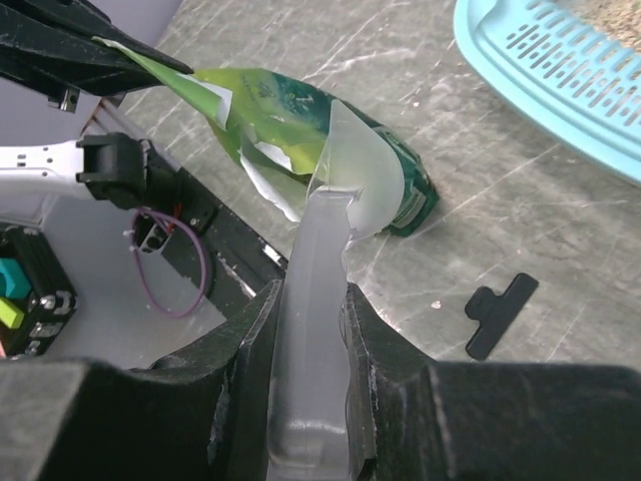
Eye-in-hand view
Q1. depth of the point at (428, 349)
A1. ~42.9 cm

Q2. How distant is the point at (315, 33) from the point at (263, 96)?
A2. ~35.3 cm

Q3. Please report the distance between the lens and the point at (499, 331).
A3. ~39.6 cm

